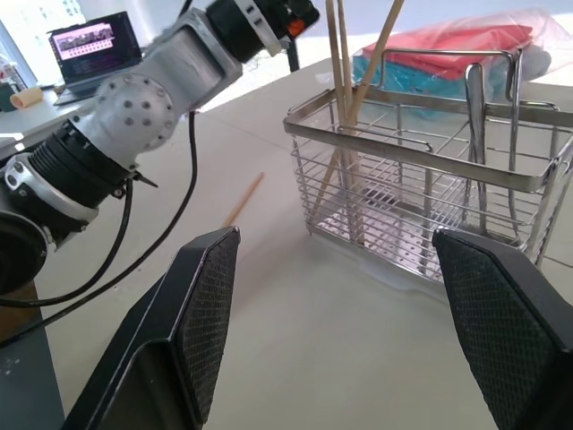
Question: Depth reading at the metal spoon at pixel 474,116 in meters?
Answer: Along the camera's viewing axis, the metal spoon at pixel 474,116 is 0.246 m out.

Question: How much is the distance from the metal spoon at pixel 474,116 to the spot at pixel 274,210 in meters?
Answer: The distance separating the metal spoon at pixel 474,116 and the spot at pixel 274,210 is roughly 0.262 m.

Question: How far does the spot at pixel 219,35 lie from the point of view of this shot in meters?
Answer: Looking through the camera, the spot at pixel 219,35 is about 0.256 m away.

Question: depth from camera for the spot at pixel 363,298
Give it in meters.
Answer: In camera coordinates, the spot at pixel 363,298 has a depth of 0.322 m.

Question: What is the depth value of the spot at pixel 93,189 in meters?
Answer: By my estimate, the spot at pixel 93,189 is 0.260 m from the camera.

